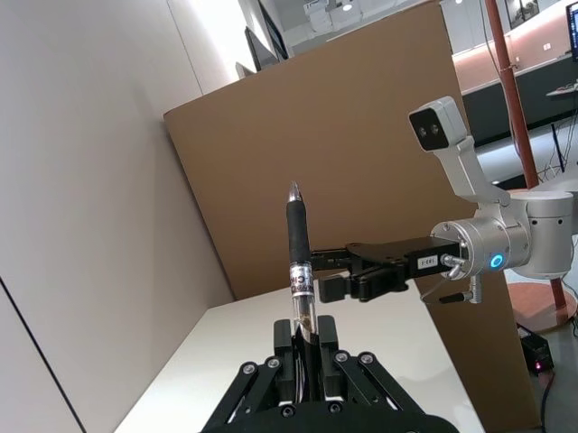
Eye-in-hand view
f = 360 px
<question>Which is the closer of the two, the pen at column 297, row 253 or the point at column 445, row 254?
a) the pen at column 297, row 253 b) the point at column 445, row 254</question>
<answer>a)</answer>
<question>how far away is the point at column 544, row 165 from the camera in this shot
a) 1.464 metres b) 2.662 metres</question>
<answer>b)</answer>
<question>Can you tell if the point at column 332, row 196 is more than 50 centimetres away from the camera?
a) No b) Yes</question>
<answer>b)</answer>
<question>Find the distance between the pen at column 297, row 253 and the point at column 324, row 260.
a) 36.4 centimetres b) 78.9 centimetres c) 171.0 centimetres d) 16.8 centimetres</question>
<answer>d)</answer>
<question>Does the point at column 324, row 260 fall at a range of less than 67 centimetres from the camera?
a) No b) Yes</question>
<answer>b)</answer>
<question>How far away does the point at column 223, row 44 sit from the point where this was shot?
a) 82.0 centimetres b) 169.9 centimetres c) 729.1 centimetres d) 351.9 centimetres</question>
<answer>b)</answer>
